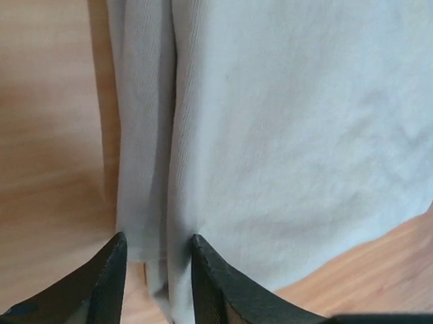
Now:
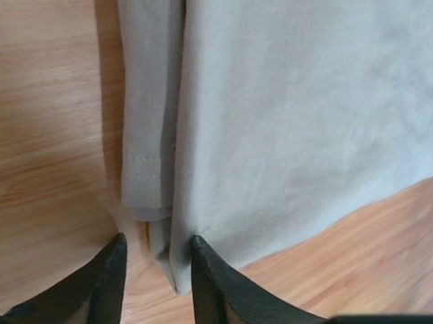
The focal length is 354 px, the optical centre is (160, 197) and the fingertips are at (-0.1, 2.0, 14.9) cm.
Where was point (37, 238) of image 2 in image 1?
[31, 257]
